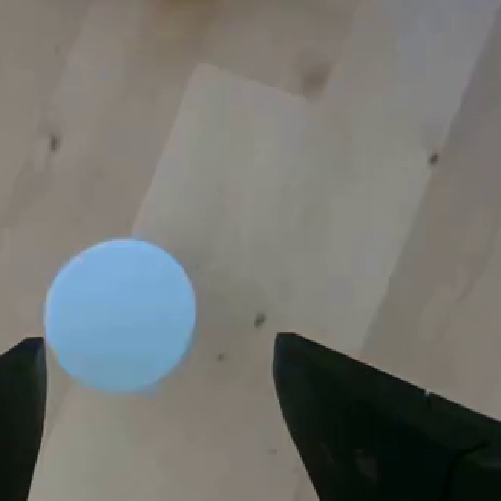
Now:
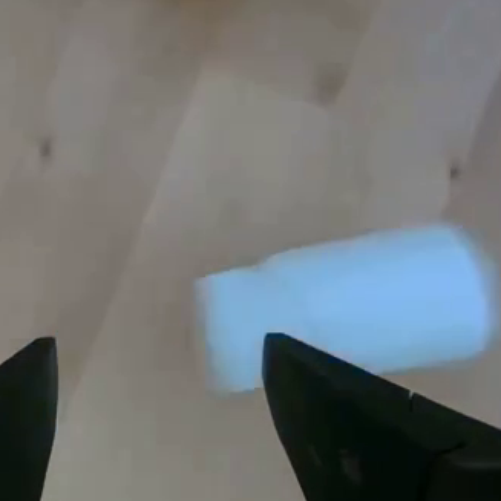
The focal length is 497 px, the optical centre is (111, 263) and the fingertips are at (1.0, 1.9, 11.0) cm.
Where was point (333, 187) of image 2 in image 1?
[317, 174]
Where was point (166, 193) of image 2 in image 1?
[161, 180]
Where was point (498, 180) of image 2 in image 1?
[475, 166]
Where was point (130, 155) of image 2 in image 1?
[129, 145]
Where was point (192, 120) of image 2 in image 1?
[186, 112]
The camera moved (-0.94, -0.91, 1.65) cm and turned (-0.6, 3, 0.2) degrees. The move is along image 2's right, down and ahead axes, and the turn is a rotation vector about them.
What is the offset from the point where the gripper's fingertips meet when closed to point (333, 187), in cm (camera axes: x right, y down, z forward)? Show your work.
Match in image 1: (317, 174)
Lens distortion: small
Corrected for the turn = (317, 174) rotated by (0.6, -3, -0.2) degrees = (287, 170)
Shift in x = 287 − 333 = -46 px
Pixels from centre = 287 − 111 = 176 px
Depth = (focal length × move right − pixels from centre × move ahead) ÷ shift = (497 × (-0.94) − 176 × 1.65) ÷ (-46) = (-467.18 − 290.4) ÷ (-46) = -757.58 ÷ (-46) = 16.5 cm
Right of the camera = (x − centre x) × depth ÷ focal length = (333 − 111) × 16.5 ÷ 497 = 7.4 cm
Down from the camera = (y − centre y) × depth ÷ focal length = (187 − 263) × 16.5 ÷ 497 = -2.5 cm
From the fingertips = (right, down, depth) − fingertips = (7.4, -2.5, 16.5) − (1.0, 1.9, 11.0) = (6.4, -4.4, 5.5) cm
Between the fingers? no
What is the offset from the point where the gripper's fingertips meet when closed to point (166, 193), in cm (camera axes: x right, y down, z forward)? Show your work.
Match in image 1: (161, 180)
Lens distortion: small
Corrected for the turn = (161, 180) rotated by (0.6, -3, -0.2) degrees = (135, 175)
Shift in x = 135 − 166 = -31 px
Pixels from centre = 135 − 111 = 24 px
Depth = (focal length × move right − pixels from centre × move ahead) ÷ shift = (497 × (-0.94) − 24 × 1.65) ÷ (-31) = (-467.18 − 39.6) ÷ (-31) = -506.78 ÷ (-31) = 16.3 cm
Right of the camera = (x − centre x) × depth ÷ focal length = (166 − 111) × 16.3 ÷ 497 = 1.8 cm
Down from the camera = (y − centre y) × depth ÷ focal length = (193 − 263) × 16.3 ÷ 497 = -2.3 cm
From the fingertips = (right, down, depth) − fingertips = (1.8, -2.3, 16.3) − (1.0, 1.9, 11.0) = (0.8, -4.2, 5.3) cm
Between the fingers? no
